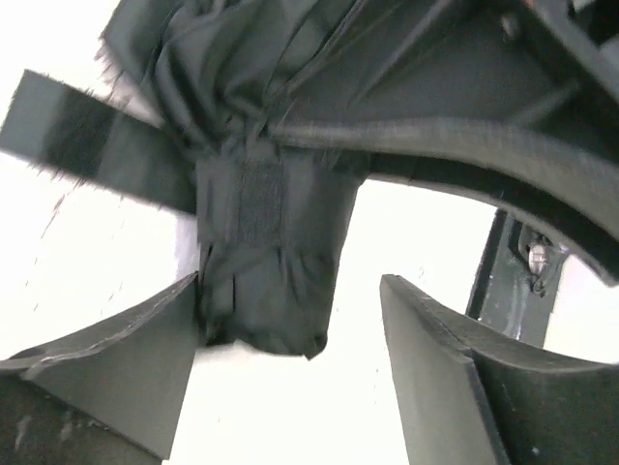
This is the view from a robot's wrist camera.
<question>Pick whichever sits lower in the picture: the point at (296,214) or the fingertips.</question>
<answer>the fingertips</answer>
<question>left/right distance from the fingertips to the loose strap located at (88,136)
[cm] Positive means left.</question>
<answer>7.1</answer>
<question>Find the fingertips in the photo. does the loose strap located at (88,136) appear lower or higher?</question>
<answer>higher</answer>
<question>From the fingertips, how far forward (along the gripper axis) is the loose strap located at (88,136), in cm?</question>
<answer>2.9</answer>
